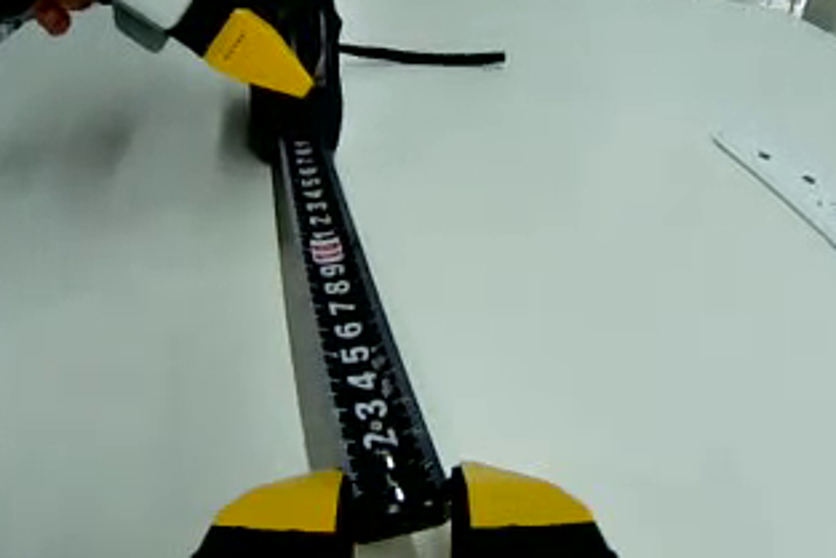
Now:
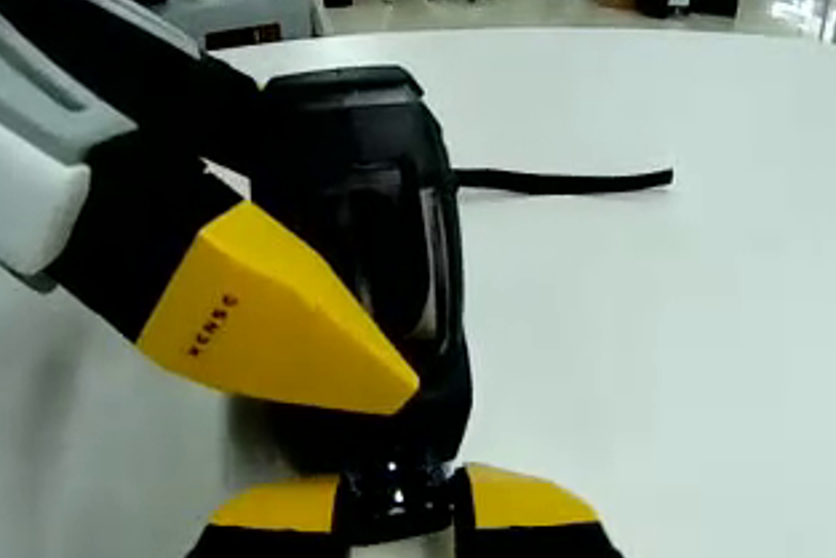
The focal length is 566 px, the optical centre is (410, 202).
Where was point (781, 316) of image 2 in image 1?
[555, 126]
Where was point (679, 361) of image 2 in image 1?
[472, 135]
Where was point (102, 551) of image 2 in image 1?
[141, 199]
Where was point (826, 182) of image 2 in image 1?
[641, 74]
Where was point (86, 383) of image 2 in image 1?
[132, 142]
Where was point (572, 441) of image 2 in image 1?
[396, 158]
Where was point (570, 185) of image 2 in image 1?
[433, 60]
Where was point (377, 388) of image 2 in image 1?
[286, 81]
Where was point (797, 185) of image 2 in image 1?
[612, 73]
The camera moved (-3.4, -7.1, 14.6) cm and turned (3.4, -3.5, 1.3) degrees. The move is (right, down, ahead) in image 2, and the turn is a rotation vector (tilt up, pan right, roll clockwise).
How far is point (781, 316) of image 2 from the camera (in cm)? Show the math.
In image 1: (555, 126)
Lens distortion: too large to triangulate
Estimated depth: about 17.7 cm
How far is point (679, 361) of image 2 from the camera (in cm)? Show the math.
In image 1: (472, 135)
Lens distortion: too large to triangulate
Estimated depth: about 16.3 cm
